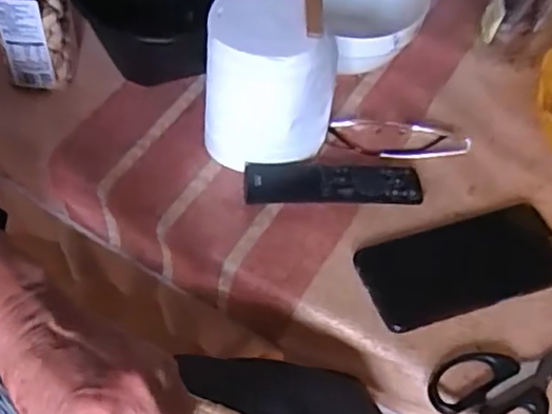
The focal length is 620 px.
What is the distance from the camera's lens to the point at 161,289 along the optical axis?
598mm

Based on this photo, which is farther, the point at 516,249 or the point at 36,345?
the point at 516,249

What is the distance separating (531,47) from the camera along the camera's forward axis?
2.310 feet

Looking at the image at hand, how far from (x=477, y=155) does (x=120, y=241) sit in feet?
1.106

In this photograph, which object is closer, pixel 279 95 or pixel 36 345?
pixel 36 345

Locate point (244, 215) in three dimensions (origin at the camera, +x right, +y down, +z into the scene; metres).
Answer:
(-0.028, 0.008, 0.535)

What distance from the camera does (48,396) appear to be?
0.967ft

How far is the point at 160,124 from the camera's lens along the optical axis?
1.927 feet

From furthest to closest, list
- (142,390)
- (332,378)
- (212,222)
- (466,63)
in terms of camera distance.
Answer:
(466,63)
(212,222)
(332,378)
(142,390)

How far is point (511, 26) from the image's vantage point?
2.242 ft

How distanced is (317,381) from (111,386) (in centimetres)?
20.0

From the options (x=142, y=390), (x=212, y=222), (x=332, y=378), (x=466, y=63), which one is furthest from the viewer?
(x=466, y=63)

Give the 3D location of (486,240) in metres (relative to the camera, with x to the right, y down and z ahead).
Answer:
(0.169, 0.031, 0.553)

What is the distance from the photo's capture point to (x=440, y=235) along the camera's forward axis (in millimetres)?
554

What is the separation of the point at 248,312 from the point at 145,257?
0.110m

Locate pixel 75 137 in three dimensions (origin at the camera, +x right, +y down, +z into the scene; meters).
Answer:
(-0.182, -0.063, 0.557)

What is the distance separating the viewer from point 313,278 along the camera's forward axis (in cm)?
51.1

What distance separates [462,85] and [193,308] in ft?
1.089

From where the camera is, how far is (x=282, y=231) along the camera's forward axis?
53.8 centimetres

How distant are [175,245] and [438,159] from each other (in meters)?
0.246

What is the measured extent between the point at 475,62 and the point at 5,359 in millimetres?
534

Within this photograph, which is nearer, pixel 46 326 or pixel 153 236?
pixel 46 326

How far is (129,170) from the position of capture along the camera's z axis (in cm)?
54.6
